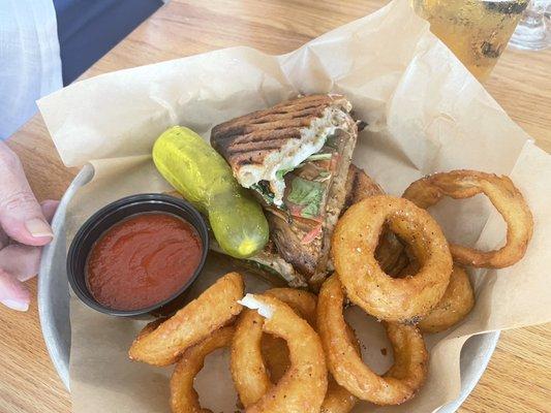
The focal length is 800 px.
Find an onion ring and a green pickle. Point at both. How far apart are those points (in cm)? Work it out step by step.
Onion ring: pixel (497, 198), depth ~ 38.5 cm
Green pickle: pixel (212, 190), depth ~ 41.4 cm
Offset across the image ~ 14.0 cm
Depth offset = 41.4 - 38.5 = 2.9 cm
Straight-line distance = sqrt(offset across the image**2 + depth offset**2) = sqrt(14.0**2 + 2.9**2) = 14.3 cm
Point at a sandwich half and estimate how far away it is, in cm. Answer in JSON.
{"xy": [296, 171], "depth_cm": 42.4}
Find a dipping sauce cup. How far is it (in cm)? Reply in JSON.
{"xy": [139, 256], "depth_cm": 40.9}
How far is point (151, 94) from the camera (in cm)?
45.1
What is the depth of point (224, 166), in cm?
42.8
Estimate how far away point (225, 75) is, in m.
0.463
